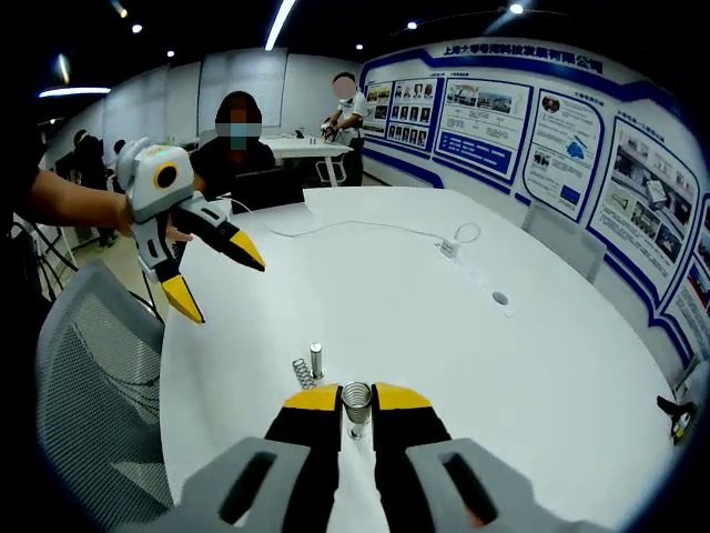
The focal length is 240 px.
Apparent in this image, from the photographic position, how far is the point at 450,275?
1.505 ft

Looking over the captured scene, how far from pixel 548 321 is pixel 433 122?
292.5 centimetres

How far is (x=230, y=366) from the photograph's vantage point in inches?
9.57

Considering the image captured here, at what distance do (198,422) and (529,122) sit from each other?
8.443 ft

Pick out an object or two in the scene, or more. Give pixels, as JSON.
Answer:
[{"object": "mesh chair", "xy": [101, 379]}]

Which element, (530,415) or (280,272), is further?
(280,272)

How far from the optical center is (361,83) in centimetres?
358.2

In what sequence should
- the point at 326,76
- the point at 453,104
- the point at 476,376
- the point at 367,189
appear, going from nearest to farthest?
1. the point at 476,376
2. the point at 367,189
3. the point at 453,104
4. the point at 326,76

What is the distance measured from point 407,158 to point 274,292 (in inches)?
131.27

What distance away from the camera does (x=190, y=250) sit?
1.402 ft

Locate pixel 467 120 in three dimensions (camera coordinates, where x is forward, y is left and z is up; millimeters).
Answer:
(1952, -1192, 1696)

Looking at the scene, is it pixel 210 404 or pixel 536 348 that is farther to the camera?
pixel 536 348

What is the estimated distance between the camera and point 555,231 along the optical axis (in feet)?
2.372

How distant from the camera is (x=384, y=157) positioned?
3.591 meters

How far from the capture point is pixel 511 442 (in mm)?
186

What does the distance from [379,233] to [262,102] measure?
14.575 feet

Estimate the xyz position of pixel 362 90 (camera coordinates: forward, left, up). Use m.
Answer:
(3.594, -0.063, 3.672)

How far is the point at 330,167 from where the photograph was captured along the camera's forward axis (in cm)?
206.0
